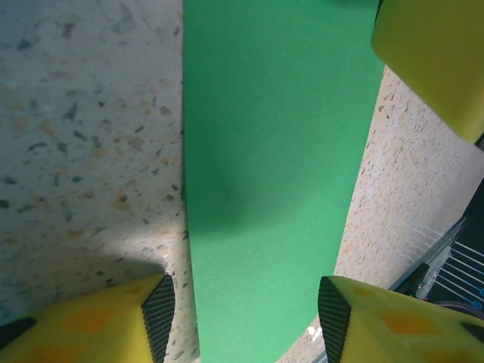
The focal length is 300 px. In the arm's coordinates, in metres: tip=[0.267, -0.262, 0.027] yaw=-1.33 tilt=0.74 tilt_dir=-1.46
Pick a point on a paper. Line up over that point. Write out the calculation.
Paper: at (272, 137)
Going straight down, the gripper lands at: (213, 259)
Gap right in the picture ~ 0.026 m
Gap up in the picture ~ 0.039 m
Picture right, in the arm's axes = (cos(yaw), sin(yaw)) = (cos(-1.33), sin(-1.33)) = (0.238, -0.971)
Picture up, in the arm's axes = (-sin(yaw), cos(yaw)) = (0.971, 0.238)
Move = gap right * picture right + gap up * picture up = 0.026 * (0.238, -0.971) + 0.039 * (0.971, 0.238) = (0.044, -0.016) m
New position = tip + move = (0.267, -0.262) + (0.044, -0.016) = (0.311, -0.278) m
Distance to move = sqrt(0.044**2 + (-0.016)**2) = 0.047 m
Lined up before moving (within 0.02 m)? 0.047 >= 0.02, so no
